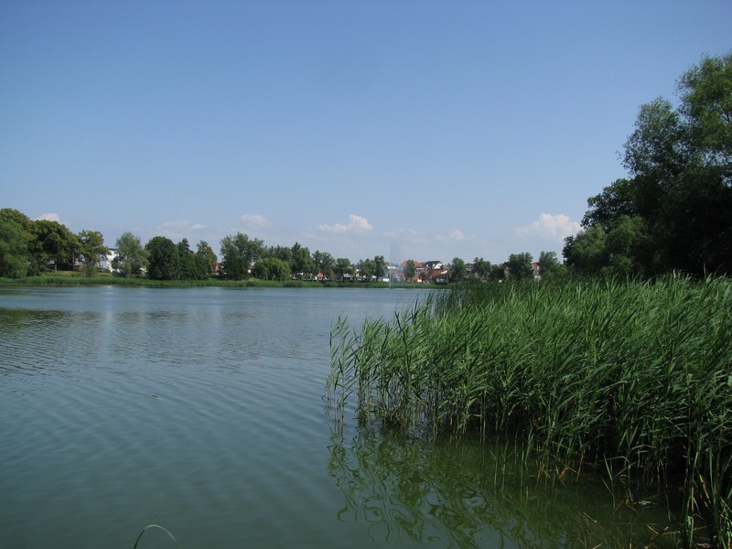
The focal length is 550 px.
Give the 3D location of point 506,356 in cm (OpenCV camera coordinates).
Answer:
(227, 132, 884)

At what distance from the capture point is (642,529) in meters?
6.10

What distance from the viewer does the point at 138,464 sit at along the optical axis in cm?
782

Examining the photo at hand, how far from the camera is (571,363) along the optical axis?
25.9 feet

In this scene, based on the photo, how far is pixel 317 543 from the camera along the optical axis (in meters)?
5.72

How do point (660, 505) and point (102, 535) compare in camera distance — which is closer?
point (102, 535)

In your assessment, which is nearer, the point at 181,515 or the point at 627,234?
the point at 181,515

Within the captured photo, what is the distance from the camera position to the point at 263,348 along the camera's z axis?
20.2 metres

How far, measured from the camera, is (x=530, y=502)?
22.4 ft

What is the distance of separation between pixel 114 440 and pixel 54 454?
929 mm

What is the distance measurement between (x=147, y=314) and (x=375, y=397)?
2613 centimetres

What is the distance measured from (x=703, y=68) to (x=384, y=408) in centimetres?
2915

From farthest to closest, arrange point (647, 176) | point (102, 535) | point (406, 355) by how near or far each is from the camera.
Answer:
point (647, 176) → point (406, 355) → point (102, 535)

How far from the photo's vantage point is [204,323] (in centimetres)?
2934

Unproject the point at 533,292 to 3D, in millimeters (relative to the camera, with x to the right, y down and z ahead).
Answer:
(4129, 439, 13445)

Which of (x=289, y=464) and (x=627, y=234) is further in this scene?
(x=627, y=234)

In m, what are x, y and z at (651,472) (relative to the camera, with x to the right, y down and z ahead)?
(3.90, 2.71, 7.48)

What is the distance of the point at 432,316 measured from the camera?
12.5 meters

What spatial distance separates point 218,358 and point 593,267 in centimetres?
3784

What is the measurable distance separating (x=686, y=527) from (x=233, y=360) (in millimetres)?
13971

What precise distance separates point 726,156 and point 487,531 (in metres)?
28.4

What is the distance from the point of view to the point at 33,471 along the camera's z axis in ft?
24.2

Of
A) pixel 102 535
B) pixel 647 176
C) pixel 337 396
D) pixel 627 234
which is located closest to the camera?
pixel 102 535
